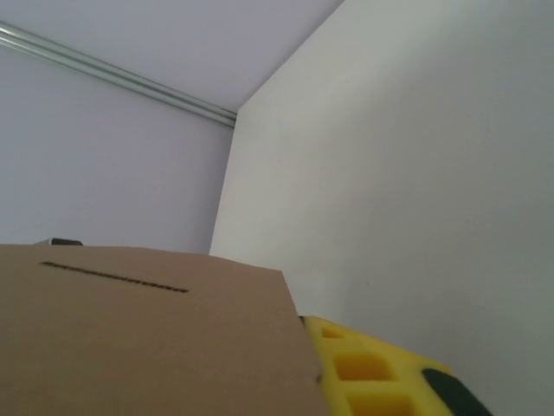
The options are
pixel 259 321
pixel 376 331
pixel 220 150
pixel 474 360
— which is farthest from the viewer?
pixel 220 150

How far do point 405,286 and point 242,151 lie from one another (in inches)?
19.99

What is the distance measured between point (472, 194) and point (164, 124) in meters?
0.69

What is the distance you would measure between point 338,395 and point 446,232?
209 millimetres

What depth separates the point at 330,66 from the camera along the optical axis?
1.485 ft

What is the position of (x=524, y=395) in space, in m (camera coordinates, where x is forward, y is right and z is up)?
(0.173, 0.126, -0.097)

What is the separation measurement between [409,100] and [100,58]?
0.65 metres

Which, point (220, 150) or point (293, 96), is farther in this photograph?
point (220, 150)

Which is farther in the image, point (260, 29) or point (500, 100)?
point (260, 29)

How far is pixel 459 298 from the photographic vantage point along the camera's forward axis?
0.22 metres

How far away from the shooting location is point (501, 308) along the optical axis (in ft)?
0.63

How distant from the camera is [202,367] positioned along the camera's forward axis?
0.192 ft

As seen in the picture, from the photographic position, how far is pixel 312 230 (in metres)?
0.39

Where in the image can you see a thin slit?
(112, 277)

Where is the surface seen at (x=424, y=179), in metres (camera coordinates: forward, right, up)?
(0.264, 0.114, 0.022)

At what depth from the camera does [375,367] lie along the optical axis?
0.07 meters

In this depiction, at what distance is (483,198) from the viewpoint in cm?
21.7

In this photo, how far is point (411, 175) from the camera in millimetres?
278
